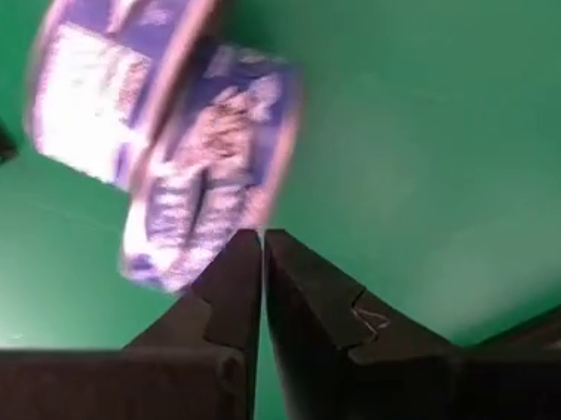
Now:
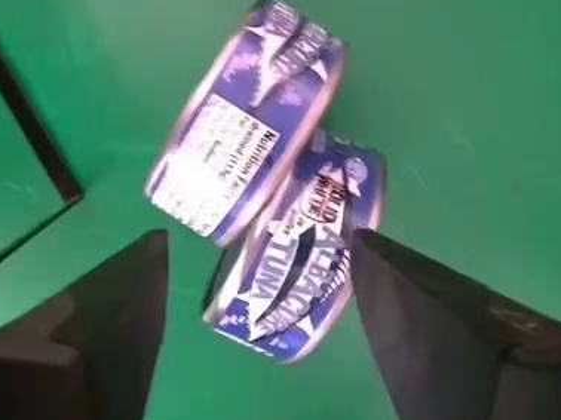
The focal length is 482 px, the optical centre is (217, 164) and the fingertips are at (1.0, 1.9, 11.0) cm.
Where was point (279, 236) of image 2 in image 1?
[172, 180]
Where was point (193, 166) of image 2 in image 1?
[61, 112]
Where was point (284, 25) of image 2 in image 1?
out of view
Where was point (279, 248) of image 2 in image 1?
[173, 193]
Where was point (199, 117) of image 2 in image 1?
[51, 55]
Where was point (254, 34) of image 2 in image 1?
out of view
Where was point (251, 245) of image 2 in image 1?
[145, 192]
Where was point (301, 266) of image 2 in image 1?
[199, 211]
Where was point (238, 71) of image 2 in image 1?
out of view
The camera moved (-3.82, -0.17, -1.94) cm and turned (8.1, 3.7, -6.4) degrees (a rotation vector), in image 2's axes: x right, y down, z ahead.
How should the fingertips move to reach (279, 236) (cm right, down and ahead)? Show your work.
Same point in image 1: (172, 180)
Lens distortion: small
Without the rotation = (172, 180) rotated by (-8.1, -3.7, 6.4) degrees = (134, 242)
Parallax in x = 134 - 279 = -145 px
Pixels from centre = 134 - 217 = -83 px
Depth = (focal length * move right - pixels from centre * move ahead) / parallax = (482 * (-3.82) - (-83) * (-1.94)) / (-145) = (-1841.24 - 161.02) / (-145) = -2002.26 / (-145) = 13.8 cm
Right of the camera = (x - centre x) * depth / focal length = (279 - 217) * 13.8 / 482 = 1.8 cm
Down from the camera = (y - centre y) * depth / focal length = (236 - 164) * 13.8 / 482 = 2.1 cm
Offset = (right, down, depth) - fingertips = (1.8, 2.1, 13.8) - (1.0, 1.9, 11.0) = (0.8, 0.2, 2.8) cm
Between the fingers? no
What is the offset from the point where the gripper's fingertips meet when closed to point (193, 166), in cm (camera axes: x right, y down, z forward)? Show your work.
Same point in image 1: (61, 112)
Lens distortion: small
Without the rotation = (61, 112) rotated by (-8.1, -3.7, 6.4) degrees = (30, 161)
Parallax in x = 30 - 193 = -163 px
Pixels from centre = 30 - 217 = -187 px
Depth = (focal length * move right - pixels from centre * move ahead) / parallax = (482 * (-3.82) - (-187) * (-1.94)) / (-163) = (-1841.24 - 362.78) / (-163) = -2204.02 / (-163) = 13.5 cm
Right of the camera = (x - centre x) * depth / focal length = (193 - 217) * 13.5 / 482 = -0.7 cm
Down from the camera = (y - centre y) * depth / focal length = (166 - 164) * 13.5 / 482 = 0.1 cm
Offset = (right, down, depth) - fingertips = (-0.7, 0.1, 13.5) - (1.0, 1.9, 11.0) = (-1.7, -1.8, 2.5) cm
Between the fingers? no
